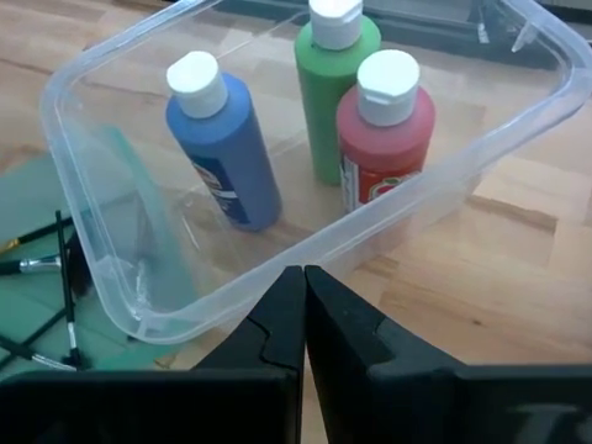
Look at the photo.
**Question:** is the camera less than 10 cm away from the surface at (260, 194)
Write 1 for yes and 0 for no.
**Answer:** 0

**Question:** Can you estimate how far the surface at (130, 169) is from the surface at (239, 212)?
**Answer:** 14.9 cm

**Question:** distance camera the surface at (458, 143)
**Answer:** 35.2 cm

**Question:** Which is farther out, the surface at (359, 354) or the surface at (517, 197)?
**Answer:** The surface at (517, 197)

